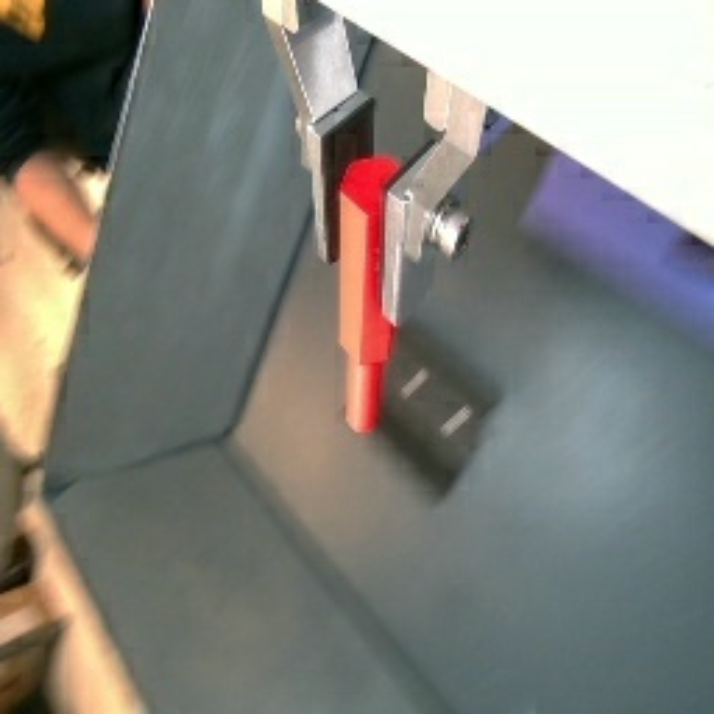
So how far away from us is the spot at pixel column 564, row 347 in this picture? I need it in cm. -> 37.7 centimeters or so.
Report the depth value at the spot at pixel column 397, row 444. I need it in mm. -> Roughly 419 millimeters from the viewpoint.
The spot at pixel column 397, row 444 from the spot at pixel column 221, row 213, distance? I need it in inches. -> It comes to 10.9 inches.
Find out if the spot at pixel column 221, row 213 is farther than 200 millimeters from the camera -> Yes.
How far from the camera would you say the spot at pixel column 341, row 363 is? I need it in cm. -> Approximately 49.3 centimeters.
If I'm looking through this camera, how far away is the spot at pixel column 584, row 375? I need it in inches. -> 14.6 inches.
